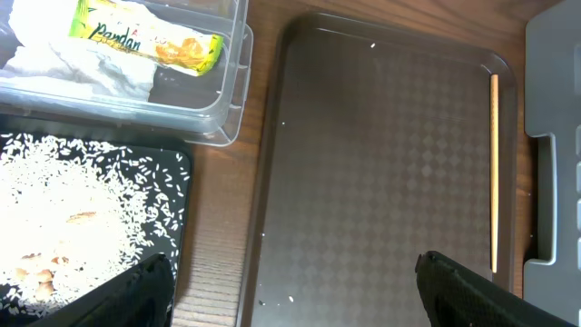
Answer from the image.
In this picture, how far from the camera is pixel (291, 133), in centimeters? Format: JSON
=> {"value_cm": 32.4}
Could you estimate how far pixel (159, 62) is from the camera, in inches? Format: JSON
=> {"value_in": 11.6}
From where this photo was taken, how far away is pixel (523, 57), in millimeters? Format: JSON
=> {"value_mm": 387}
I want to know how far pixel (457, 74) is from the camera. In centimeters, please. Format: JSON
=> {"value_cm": 36.6}
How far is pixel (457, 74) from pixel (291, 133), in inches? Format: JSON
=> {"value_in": 8.9}
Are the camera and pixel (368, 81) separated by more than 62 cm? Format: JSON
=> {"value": false}
